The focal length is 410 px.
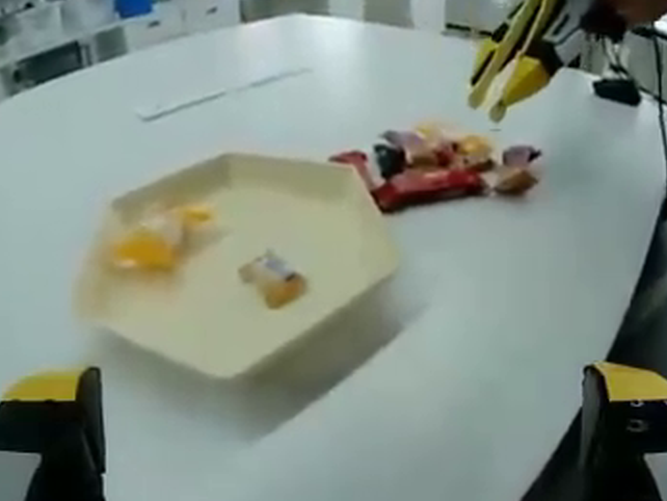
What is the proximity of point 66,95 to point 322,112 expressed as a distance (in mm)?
600

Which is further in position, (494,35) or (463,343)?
(494,35)

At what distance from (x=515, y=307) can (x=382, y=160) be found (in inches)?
7.56

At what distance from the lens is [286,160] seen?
1.062ft

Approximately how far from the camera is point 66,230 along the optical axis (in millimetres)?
313

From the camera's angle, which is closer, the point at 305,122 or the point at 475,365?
the point at 475,365

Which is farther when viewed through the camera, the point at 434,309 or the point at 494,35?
the point at 494,35

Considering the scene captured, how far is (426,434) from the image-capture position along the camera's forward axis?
17.9cm

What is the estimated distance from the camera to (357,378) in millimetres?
207

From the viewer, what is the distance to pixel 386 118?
46.9 centimetres

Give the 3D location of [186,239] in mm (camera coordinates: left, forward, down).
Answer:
(106, 280, -6)

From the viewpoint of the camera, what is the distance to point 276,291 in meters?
0.240

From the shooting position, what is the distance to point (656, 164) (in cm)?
37.0

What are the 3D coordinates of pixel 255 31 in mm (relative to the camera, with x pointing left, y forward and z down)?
(218, 983, -591)

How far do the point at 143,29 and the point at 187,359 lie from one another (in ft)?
8.011

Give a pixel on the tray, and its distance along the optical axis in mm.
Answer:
[342, 232], 294 mm

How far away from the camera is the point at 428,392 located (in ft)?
0.648

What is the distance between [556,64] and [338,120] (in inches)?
10.45
